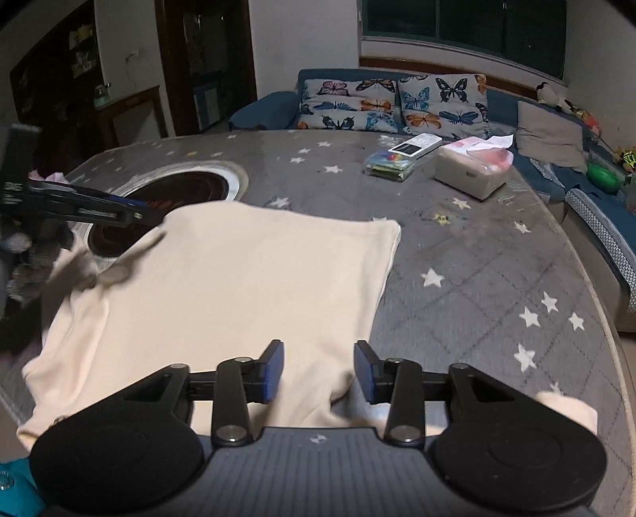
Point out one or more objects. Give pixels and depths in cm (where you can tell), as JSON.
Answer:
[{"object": "grey star-patterned tabletop", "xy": [477, 278], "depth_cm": 24.9}, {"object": "cream garment", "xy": [247, 278], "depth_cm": 25.2}, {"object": "tissue box", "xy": [473, 167], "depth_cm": 34.0}, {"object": "small clear box", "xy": [390, 163]}, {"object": "remote", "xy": [415, 145], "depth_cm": 47.6}]

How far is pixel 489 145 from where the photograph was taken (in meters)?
0.347

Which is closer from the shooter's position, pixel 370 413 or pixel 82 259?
pixel 370 413

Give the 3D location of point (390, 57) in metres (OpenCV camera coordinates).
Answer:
(0.569, -1.710, 1.807)

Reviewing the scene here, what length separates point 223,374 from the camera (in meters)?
0.085

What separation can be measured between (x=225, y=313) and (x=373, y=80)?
6.340 feet

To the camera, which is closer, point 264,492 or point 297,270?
point 264,492

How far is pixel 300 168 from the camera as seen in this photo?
435mm

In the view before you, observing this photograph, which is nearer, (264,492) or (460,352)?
(264,492)

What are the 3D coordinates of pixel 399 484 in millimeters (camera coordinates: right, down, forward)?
(14, 36, 40)

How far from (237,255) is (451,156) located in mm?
311

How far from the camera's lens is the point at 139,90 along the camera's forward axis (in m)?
1.967

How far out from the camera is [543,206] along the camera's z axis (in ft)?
1.159

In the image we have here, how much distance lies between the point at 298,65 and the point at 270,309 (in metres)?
2.180

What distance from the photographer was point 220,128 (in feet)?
9.894

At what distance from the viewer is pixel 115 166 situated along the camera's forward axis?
576 mm

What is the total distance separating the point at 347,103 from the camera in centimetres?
163.4

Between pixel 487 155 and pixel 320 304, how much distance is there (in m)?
0.318
